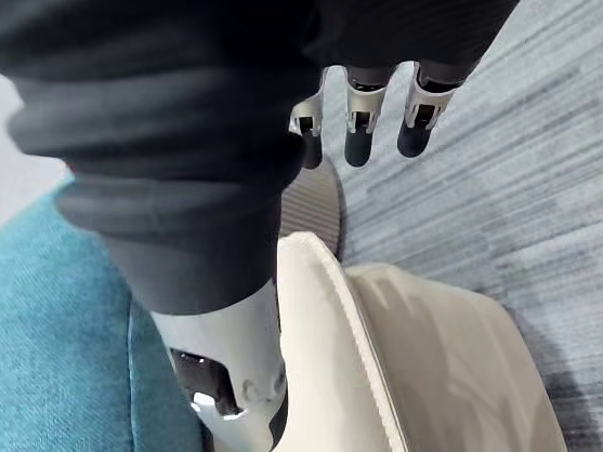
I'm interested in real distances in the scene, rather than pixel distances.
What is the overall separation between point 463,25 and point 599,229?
55.4 centimetres

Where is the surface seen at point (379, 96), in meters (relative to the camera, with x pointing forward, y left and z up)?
(0.149, -0.036, 0.059)

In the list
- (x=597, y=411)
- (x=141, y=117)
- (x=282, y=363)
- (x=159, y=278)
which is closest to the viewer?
(x=141, y=117)

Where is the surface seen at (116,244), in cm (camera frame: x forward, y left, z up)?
(7.0, 3.9, -0.4)

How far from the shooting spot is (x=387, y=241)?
67.3cm

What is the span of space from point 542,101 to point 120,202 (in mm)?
682

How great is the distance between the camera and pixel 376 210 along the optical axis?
27.73 inches

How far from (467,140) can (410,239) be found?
0.702ft

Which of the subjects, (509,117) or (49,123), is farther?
(509,117)

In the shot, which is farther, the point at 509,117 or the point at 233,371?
the point at 509,117

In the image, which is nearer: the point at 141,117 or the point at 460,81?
the point at 141,117

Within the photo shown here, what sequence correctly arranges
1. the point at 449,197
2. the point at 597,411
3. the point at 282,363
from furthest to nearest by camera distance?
the point at 449,197
the point at 597,411
the point at 282,363

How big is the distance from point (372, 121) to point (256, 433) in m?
0.145

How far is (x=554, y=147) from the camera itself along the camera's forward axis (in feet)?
1.700

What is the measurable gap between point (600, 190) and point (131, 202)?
24.71 inches

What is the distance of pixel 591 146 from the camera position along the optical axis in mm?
488

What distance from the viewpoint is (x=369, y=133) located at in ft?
0.579

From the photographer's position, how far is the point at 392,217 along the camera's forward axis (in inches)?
26.63

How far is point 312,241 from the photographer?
0.258 meters

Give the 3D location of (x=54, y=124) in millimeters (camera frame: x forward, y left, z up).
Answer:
(56, 41, 17)

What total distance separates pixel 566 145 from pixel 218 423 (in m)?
0.635

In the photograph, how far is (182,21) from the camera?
4.5cm

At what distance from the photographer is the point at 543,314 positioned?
0.482m
